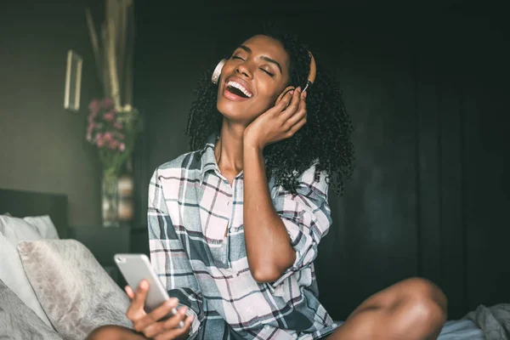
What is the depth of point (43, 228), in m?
2.230
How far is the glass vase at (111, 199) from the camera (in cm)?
351.0
